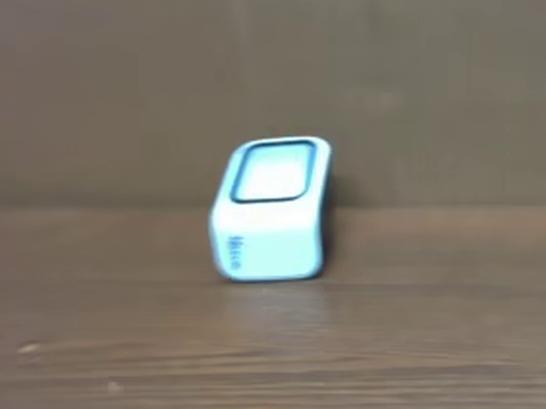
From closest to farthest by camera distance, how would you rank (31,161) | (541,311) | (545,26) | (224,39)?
1. (541,311)
2. (545,26)
3. (224,39)
4. (31,161)

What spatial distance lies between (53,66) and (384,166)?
0.388 m

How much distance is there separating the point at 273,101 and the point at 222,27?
0.085 m

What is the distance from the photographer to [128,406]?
41.7 cm

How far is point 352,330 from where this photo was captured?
1.456 ft

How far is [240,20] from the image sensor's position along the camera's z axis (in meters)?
0.637

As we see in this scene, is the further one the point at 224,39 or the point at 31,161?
the point at 31,161

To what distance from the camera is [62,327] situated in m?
0.534

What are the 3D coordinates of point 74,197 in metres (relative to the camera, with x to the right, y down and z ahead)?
(-0.236, -0.006, 0.816)

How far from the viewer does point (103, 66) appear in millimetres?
724

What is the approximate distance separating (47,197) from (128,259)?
249 millimetres

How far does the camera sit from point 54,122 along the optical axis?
0.783 metres

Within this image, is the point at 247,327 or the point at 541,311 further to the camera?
the point at 247,327

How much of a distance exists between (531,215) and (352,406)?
296mm

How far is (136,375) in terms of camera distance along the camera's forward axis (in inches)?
17.63

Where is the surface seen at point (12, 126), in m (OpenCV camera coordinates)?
(-0.302, -0.090, 0.811)

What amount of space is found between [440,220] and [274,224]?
17.1cm

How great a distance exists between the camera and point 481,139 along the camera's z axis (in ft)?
1.897

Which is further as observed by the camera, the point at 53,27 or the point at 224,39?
the point at 53,27

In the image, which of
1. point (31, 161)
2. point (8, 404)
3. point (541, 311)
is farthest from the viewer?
point (31, 161)

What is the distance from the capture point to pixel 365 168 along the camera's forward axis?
64.0cm

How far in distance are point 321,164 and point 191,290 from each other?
6.08 inches

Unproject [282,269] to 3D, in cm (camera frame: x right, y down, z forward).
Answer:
(1.0, 5.4, 52.7)
